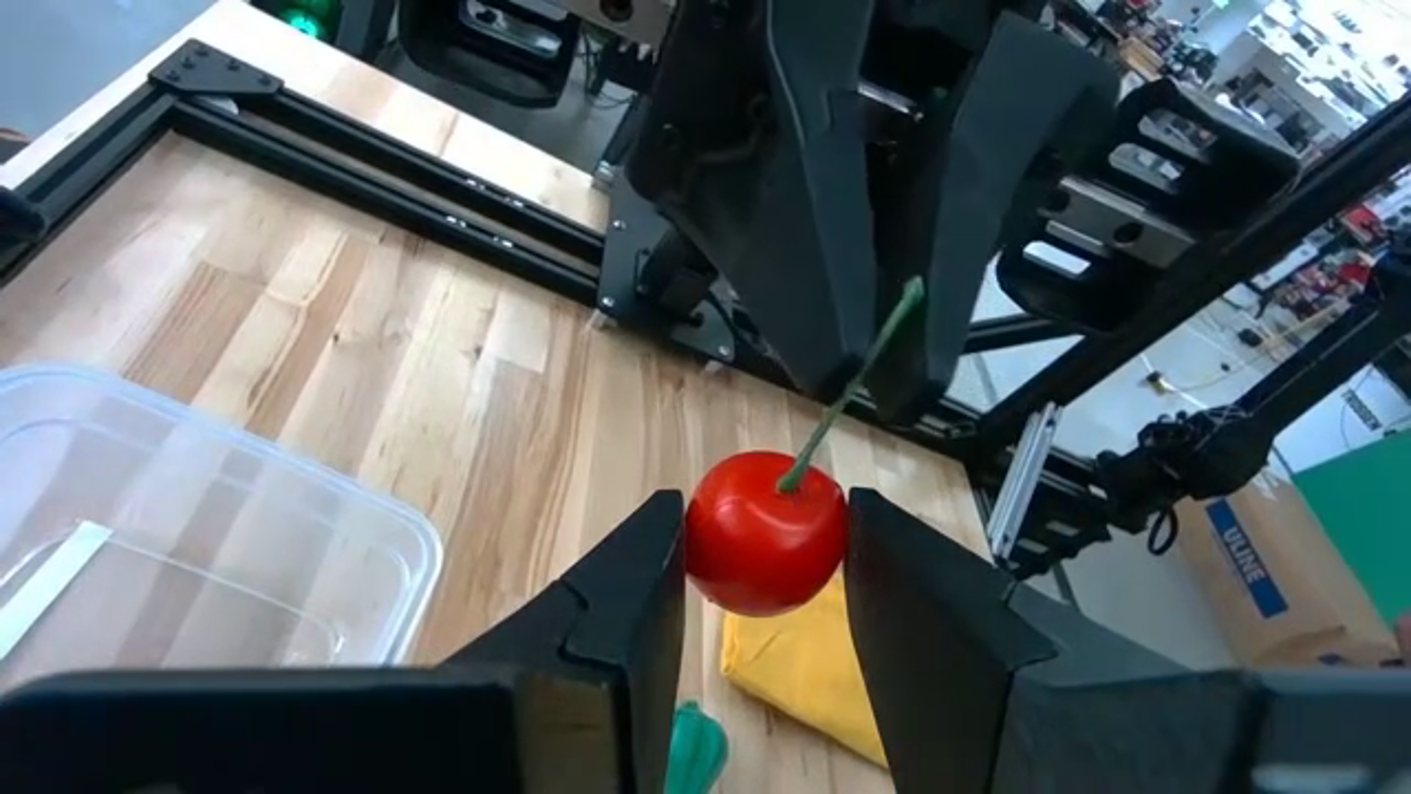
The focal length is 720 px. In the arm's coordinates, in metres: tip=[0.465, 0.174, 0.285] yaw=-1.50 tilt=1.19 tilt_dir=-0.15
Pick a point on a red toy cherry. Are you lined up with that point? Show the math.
Red toy cherry: at (766, 530)
Where the gripper would land if lowered straight down: (775, 527)
Offset right in the image ≈ -0.007 m
Offset up in the image ≈ -0.008 m
Image right, in the arm's axes = (cos(yaw), sin(yaw)) = (cos(-1.50), sin(-1.50)) = (0.071, -0.997)
Image up, in the arm's axes = (-sin(yaw), cos(yaw)) = (0.997, 0.071)
Move = offset right · image right + offset up · image up = -0.007 · (0.071, -0.997) + (-0.008) · (0.997, 0.071) = (-0.008, 0.006) m
Goal = tip + move = (0.465, 0.174) + (-0.008, 0.006) = (0.457, 0.180) m
Length of the move = √((-0.008)² + 0.006²) = 0.010 m
Lined up (within 0.02 m)? 0.010 < 0.02, so yes
